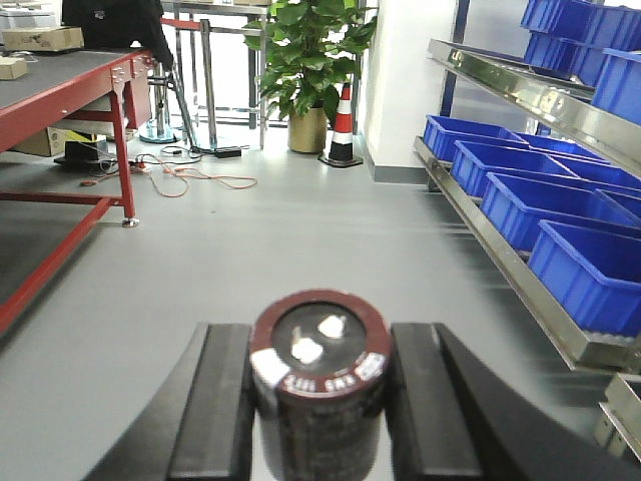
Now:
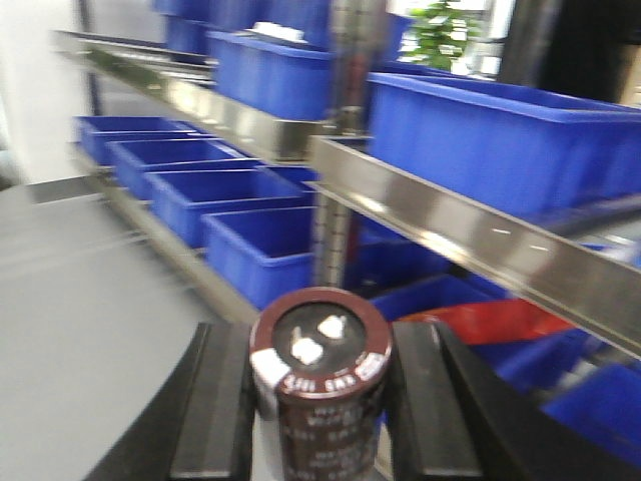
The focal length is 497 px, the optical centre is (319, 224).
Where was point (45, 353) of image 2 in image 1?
[171, 299]
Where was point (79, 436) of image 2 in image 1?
hidden
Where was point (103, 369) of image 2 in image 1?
[216, 318]
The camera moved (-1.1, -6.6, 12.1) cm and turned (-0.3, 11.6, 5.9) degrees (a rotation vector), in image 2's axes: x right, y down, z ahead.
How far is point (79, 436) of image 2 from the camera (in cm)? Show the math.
Same point in image 1: hidden, so can't triangulate
Depth ≈ 136.9 cm
